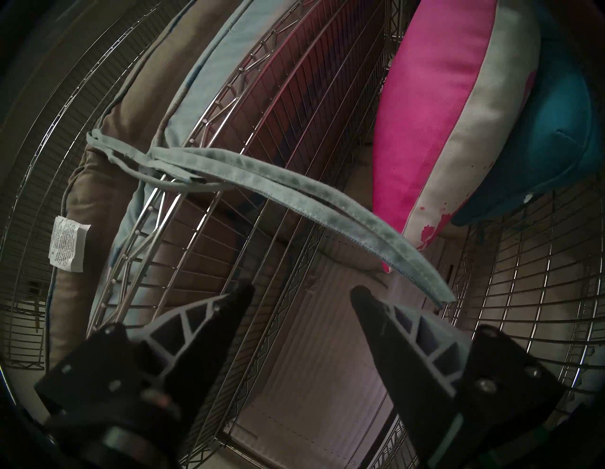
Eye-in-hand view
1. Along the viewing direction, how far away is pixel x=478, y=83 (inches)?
6.4 inches
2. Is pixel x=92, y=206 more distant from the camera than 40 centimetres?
No
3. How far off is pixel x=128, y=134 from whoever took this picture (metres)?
0.252 metres
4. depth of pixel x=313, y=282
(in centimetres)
70.3 centimetres
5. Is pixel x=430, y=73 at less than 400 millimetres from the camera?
Yes
